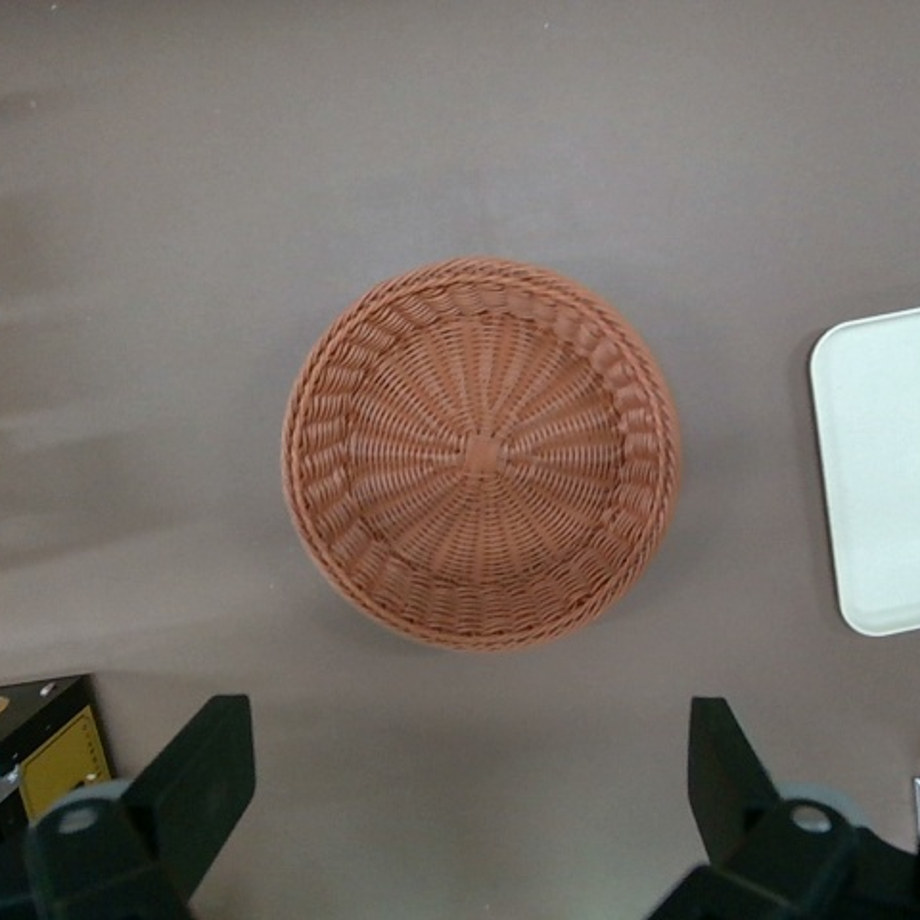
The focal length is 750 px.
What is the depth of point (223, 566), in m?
0.613
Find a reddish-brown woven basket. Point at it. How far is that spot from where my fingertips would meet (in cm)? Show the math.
Where the fingertips would meet: at (477, 708), depth ≈ 16.3 cm
Reddish-brown woven basket: at (482, 451), depth ≈ 58.5 cm
Forward = object depth − fingertip depth = 58.5 − 16.3 = 42.2 cm
Right of the fingertips ≈ -2.7 cm
Down from the fingertips ≈ -6.7 cm
Total distance = √(forward² + right² + down²) = √(42.2² + (-2.7)² + (-6.7)²) = 42.8 cm
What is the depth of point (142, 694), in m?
0.631
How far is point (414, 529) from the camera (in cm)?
59.7
